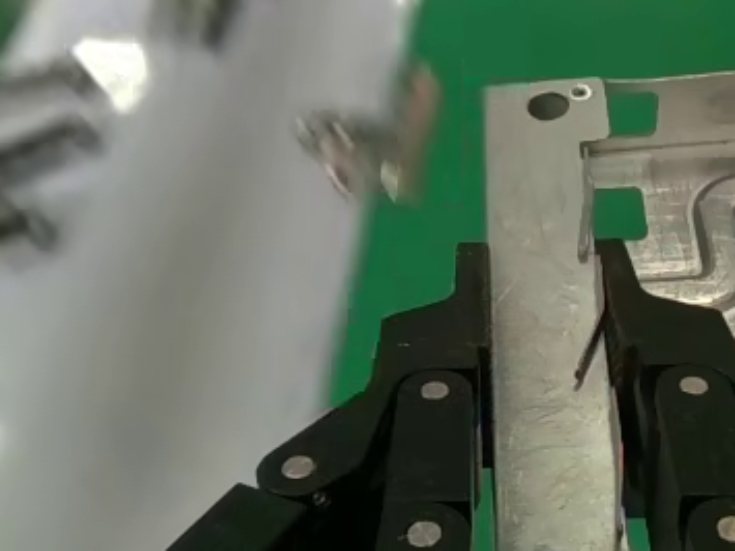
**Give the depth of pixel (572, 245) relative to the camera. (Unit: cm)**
around 16.1 cm

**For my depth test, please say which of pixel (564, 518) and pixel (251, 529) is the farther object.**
pixel (564, 518)

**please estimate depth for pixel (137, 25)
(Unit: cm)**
around 69.9 cm

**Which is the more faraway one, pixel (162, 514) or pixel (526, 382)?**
pixel (162, 514)

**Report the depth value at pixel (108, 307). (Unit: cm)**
around 53.1 cm

